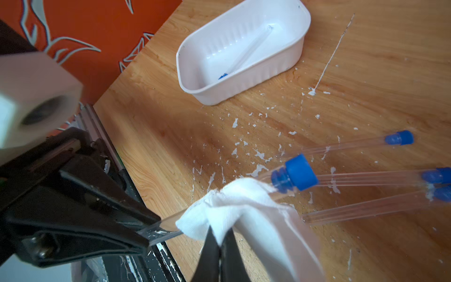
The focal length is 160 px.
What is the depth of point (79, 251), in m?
0.111
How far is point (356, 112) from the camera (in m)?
0.234
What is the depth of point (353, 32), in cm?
28.2
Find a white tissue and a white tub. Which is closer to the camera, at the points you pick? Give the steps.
White tissue: at (246, 208), depth ≈ 8.5 cm
White tub: at (209, 51), depth ≈ 39.0 cm
Comparison: 8.5 < 39.0
Answer: white tissue
